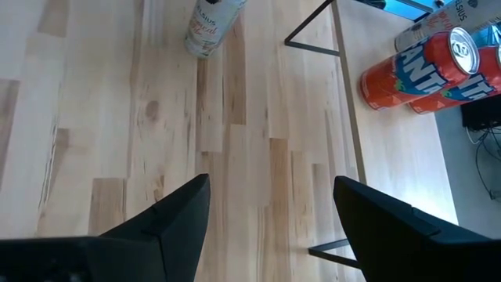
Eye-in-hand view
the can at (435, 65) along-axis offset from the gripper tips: 0.187 m.
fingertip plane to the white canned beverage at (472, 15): 0.277 m.
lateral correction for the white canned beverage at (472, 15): Right.
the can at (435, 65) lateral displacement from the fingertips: Right by 0.184 m.
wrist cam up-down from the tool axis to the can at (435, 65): Up by 0.037 m.
